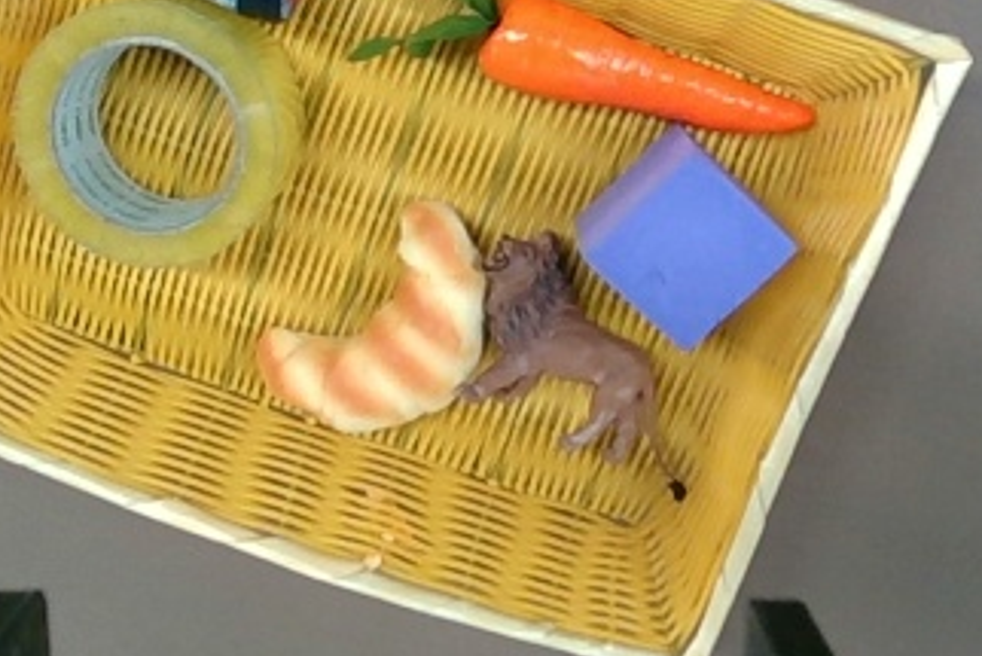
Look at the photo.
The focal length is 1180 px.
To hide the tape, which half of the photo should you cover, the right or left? left
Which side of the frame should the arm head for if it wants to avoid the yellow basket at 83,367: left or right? right
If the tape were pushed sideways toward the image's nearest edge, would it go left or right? left
